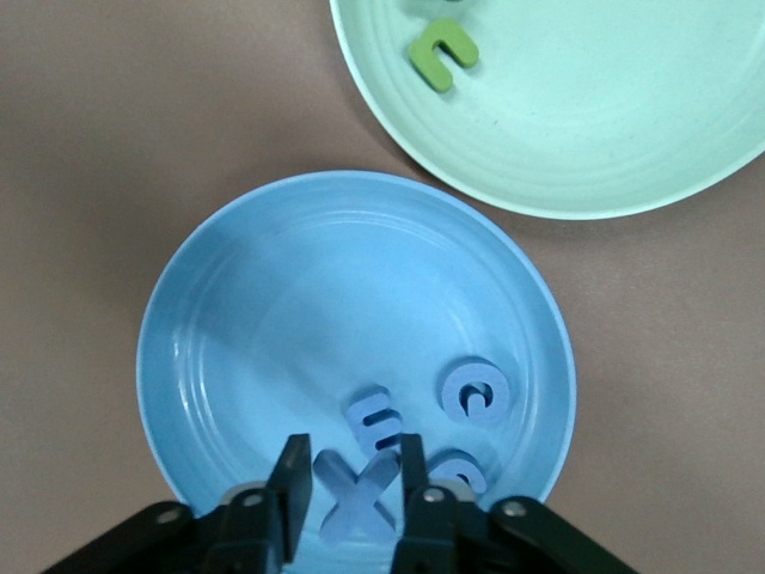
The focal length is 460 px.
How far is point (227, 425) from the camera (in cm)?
24.0
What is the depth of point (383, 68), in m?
0.192
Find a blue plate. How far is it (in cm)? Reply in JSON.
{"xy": [332, 284], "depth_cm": 22.4}
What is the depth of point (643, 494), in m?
0.228
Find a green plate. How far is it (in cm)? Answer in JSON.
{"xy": [599, 108], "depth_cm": 19.8}
